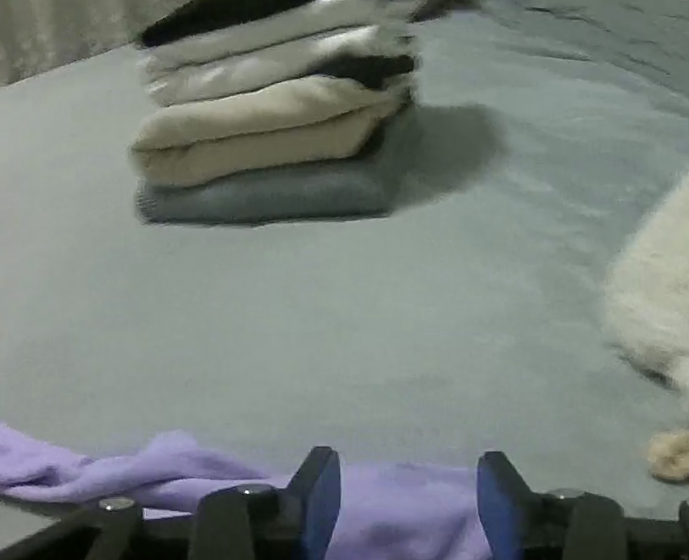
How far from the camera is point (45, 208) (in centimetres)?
55.9

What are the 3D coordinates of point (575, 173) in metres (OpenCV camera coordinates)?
(0.156, -0.074, 0.407)

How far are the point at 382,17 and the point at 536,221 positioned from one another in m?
0.172

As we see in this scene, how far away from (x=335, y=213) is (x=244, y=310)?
108mm

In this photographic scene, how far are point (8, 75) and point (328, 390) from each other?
247.4 cm

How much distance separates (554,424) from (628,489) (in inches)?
1.70

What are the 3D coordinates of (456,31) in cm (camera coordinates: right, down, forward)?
(14.7, -34.2, 81.0)

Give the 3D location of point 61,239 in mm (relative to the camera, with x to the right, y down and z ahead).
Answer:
(-235, -35, 486)

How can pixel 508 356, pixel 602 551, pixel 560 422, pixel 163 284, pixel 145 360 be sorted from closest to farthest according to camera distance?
pixel 602 551 → pixel 560 422 → pixel 508 356 → pixel 145 360 → pixel 163 284

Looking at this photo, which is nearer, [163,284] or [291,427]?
[291,427]

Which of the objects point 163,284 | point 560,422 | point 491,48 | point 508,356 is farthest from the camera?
point 491,48

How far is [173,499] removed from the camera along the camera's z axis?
0.203 meters

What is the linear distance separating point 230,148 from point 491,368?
0.250 meters

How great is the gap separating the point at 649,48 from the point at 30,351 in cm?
57.4

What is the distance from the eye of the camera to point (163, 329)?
347mm

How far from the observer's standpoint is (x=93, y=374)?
1.056 ft

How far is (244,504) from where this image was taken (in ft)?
0.310

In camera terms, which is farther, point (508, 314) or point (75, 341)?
point (75, 341)

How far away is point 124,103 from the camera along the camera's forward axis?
0.862m

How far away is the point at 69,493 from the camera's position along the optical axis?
228 millimetres

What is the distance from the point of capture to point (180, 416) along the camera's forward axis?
283mm

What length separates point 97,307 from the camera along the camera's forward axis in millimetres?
383

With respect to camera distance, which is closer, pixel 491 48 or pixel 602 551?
pixel 602 551
